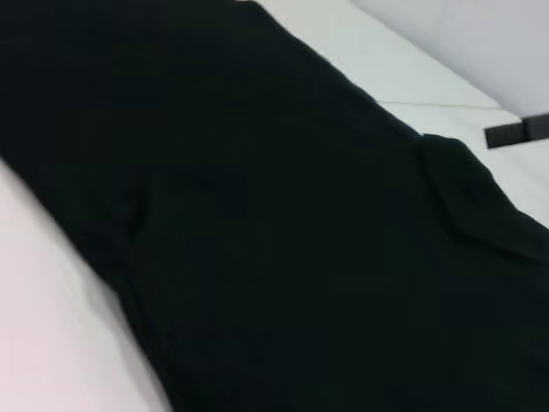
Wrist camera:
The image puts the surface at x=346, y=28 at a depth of 956 millimeters.
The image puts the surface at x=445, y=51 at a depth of 1042 millimeters.
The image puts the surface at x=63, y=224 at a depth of 302 millimeters.
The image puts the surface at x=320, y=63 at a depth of 718 millimeters.
